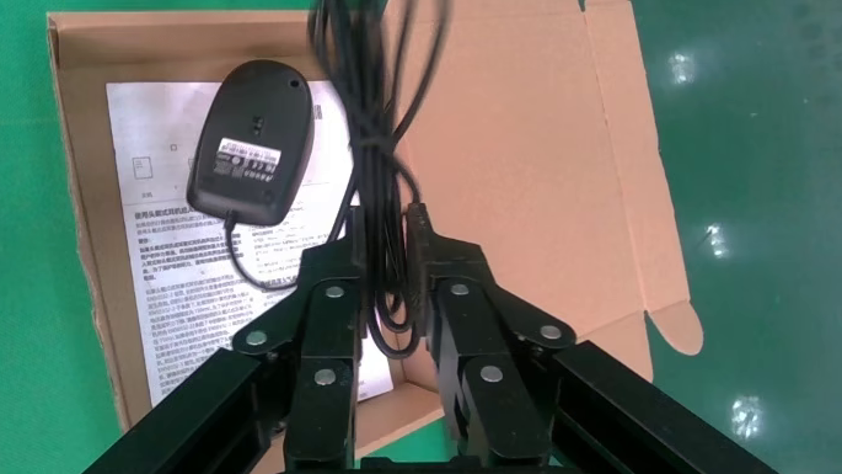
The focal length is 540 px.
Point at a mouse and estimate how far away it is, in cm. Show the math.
Pixel: (251, 156)
Edge pixels: (234, 221), (276, 62)
Size in pixels = √((276 - 234)² + (221 - 62)²) = 164 px
True size ≈ 9.4 cm
Depth = focal length × true size / size in pixels = 540 × 9.4 / 164 = 31.0 cm
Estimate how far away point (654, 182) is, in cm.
42.0
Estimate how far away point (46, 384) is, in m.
0.262
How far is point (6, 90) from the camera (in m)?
0.267
